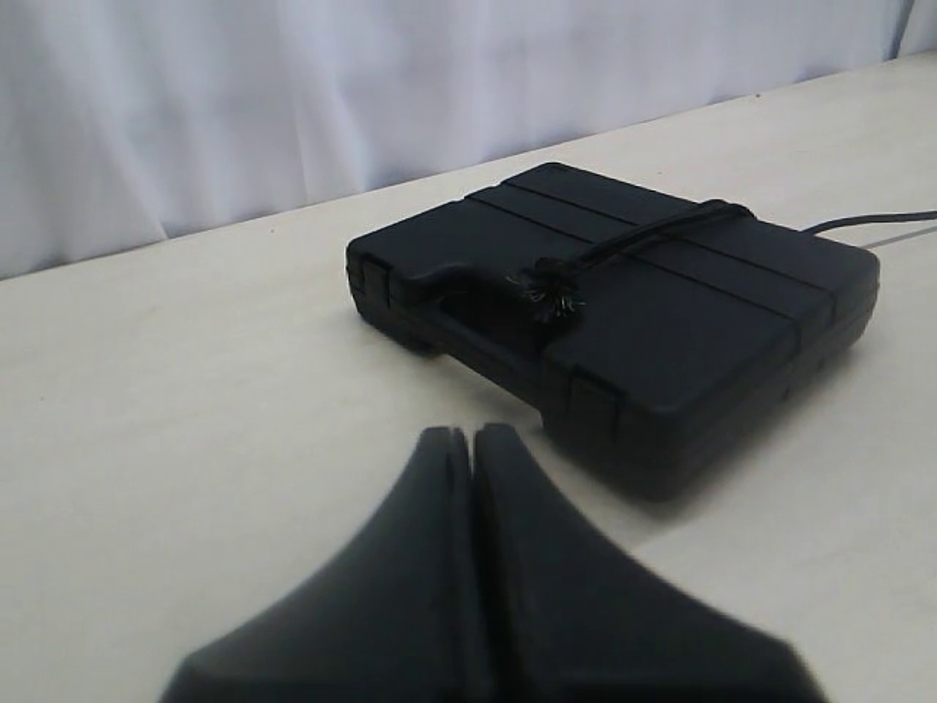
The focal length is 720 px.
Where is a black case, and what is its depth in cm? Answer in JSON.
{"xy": [688, 337], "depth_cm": 35.7}
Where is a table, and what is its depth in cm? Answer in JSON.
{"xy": [177, 412], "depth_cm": 43.8}
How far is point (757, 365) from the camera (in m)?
0.345
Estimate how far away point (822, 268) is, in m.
0.400
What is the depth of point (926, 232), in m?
0.562
